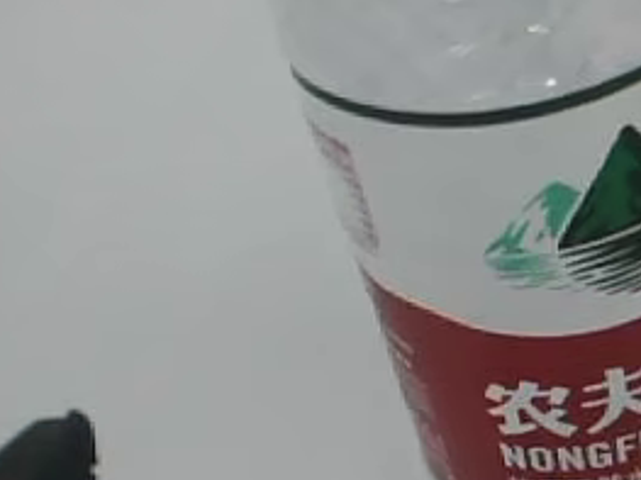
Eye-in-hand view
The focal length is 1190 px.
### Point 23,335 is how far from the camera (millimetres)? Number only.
337

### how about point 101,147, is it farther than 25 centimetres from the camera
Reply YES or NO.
YES.

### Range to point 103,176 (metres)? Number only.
0.385

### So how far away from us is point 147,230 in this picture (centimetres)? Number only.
35.8

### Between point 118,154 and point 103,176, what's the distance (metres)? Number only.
0.011

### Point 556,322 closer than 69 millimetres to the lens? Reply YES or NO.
NO.

